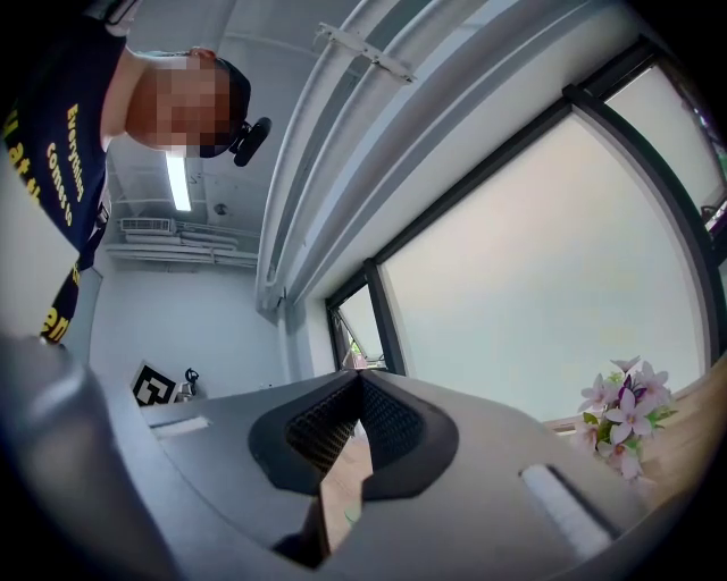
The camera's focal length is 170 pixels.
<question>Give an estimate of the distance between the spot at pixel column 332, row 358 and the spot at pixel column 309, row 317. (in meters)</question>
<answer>Around 0.522 m</answer>
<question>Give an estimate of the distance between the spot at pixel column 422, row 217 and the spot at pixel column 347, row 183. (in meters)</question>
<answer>Around 0.504 m</answer>
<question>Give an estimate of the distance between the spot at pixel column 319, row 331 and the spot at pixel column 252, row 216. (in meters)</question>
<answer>Around 2.003 m</answer>
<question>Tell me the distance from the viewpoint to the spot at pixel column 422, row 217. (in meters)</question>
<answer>Around 0.998 m</answer>
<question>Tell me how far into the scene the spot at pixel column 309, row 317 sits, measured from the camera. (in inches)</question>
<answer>Around 73.9 in</answer>
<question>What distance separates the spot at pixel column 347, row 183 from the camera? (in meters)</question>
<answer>Around 0.946 m</answer>
